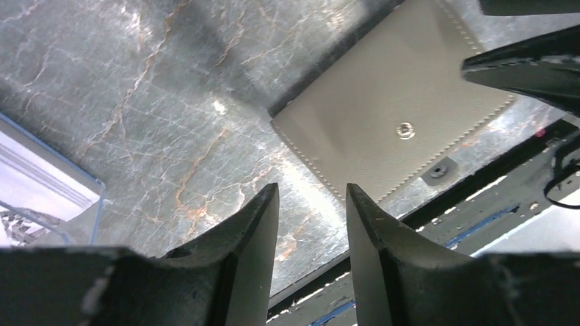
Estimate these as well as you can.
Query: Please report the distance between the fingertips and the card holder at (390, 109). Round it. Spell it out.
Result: two inches
